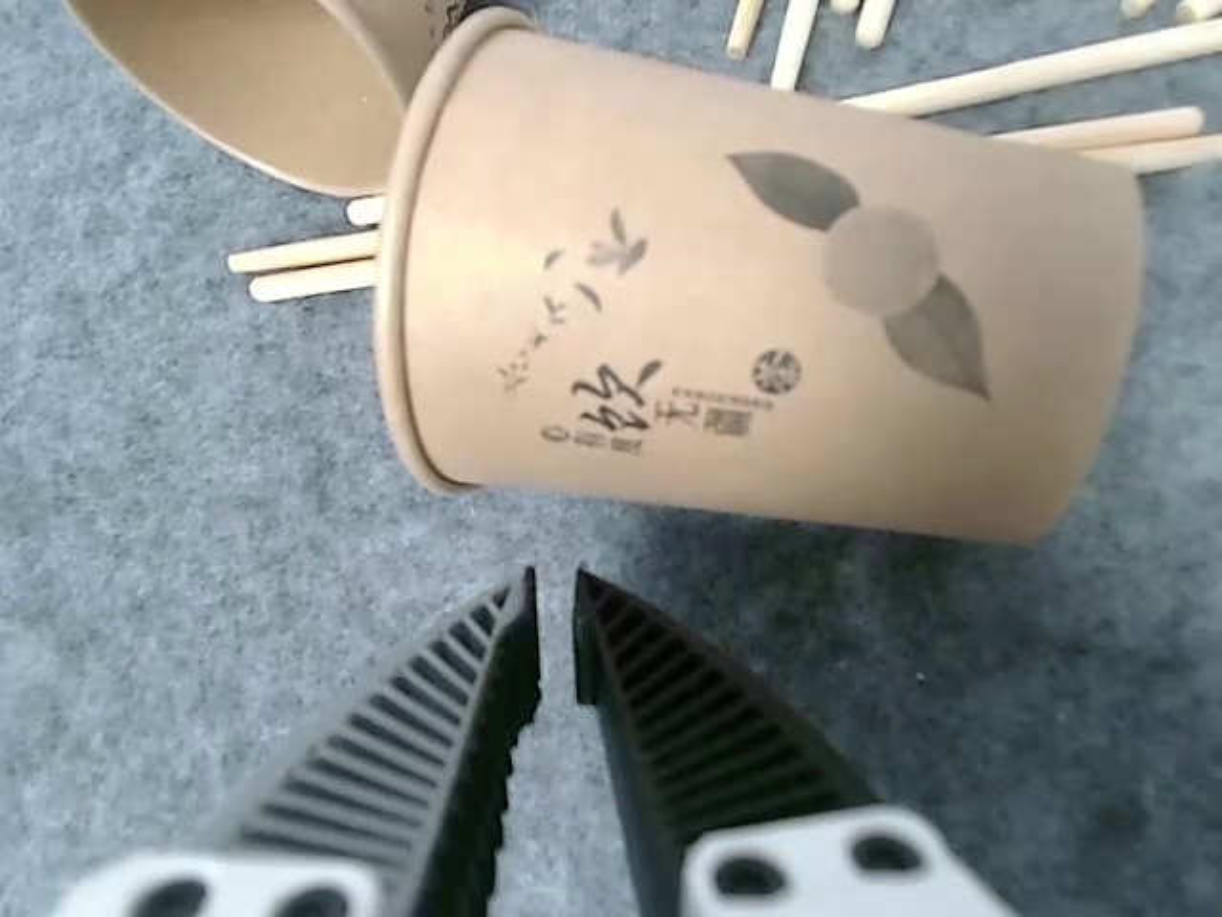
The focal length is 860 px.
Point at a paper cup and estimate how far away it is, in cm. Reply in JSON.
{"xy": [764, 325], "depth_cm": 9.1}
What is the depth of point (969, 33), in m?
0.160
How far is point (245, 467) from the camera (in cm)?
17.5
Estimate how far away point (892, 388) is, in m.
0.091
